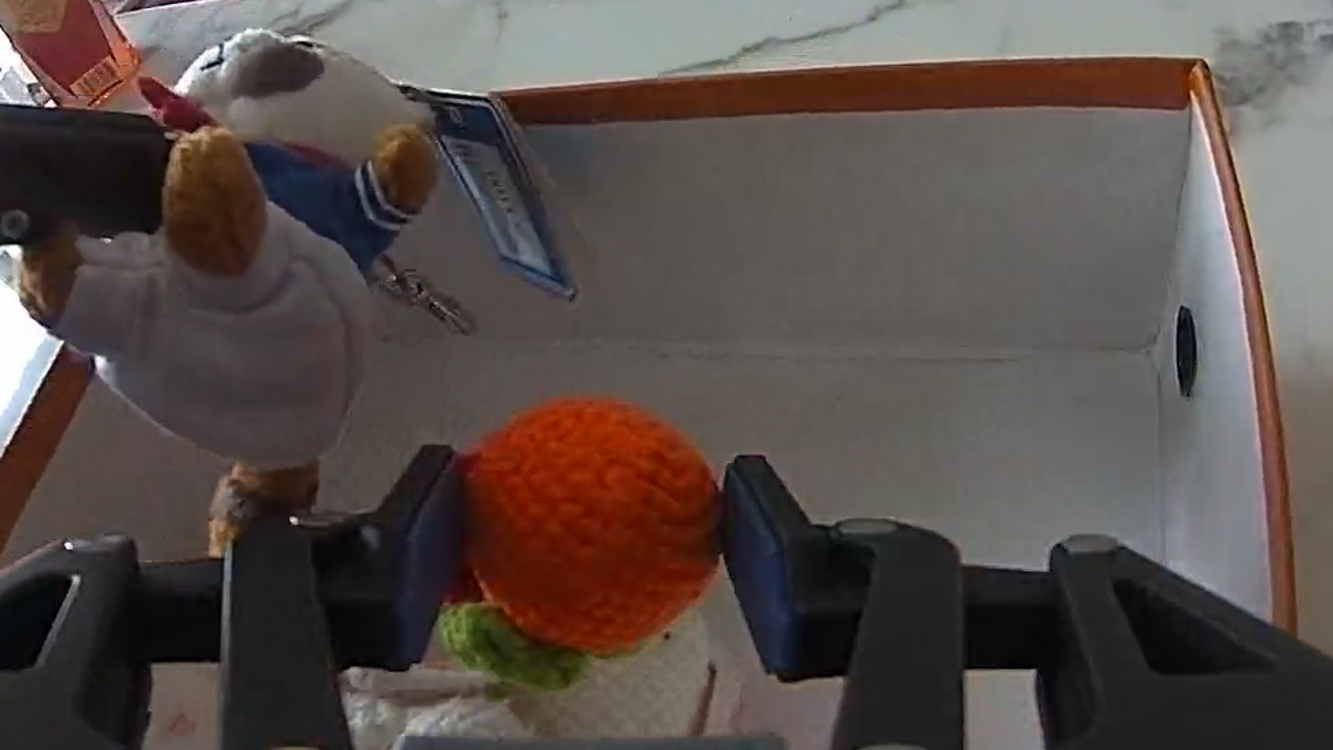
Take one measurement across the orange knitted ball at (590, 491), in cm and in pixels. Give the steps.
Physical size: about 3.4 cm
Endpoints: (590, 397), (590, 653)
Apparent size = 653 - 397 = 256 px
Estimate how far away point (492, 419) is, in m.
0.346
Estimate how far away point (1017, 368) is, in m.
0.294
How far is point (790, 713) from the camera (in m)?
0.248
